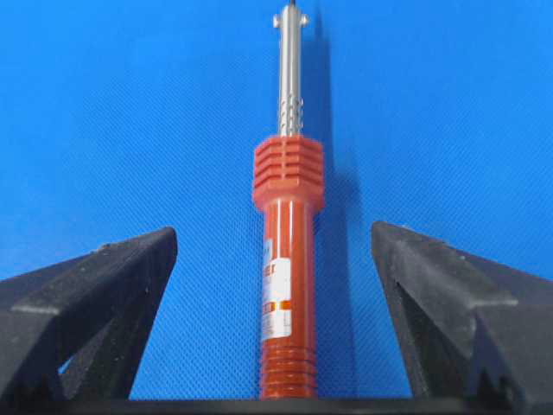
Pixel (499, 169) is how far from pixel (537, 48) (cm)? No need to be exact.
6
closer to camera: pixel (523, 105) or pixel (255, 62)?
pixel (523, 105)
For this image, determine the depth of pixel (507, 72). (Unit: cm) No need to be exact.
21
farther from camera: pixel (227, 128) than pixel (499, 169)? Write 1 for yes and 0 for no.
1
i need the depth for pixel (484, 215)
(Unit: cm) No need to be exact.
18
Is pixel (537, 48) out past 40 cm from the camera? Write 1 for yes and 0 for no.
0
